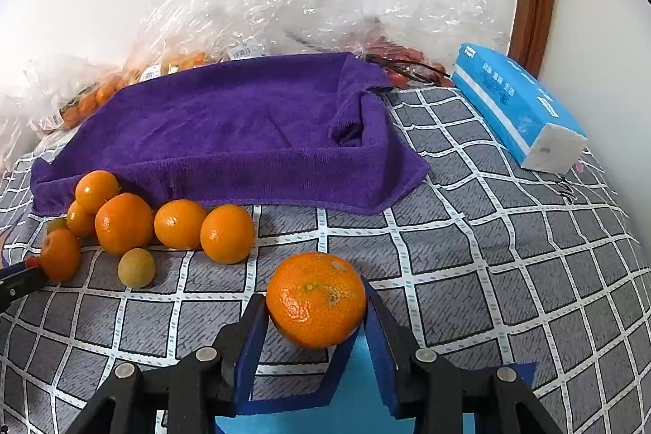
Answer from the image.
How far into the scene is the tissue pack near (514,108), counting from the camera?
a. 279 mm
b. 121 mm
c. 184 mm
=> c. 184 mm
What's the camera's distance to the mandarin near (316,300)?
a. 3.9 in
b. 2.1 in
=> a. 3.9 in
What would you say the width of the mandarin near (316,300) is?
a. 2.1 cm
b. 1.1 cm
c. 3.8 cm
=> c. 3.8 cm
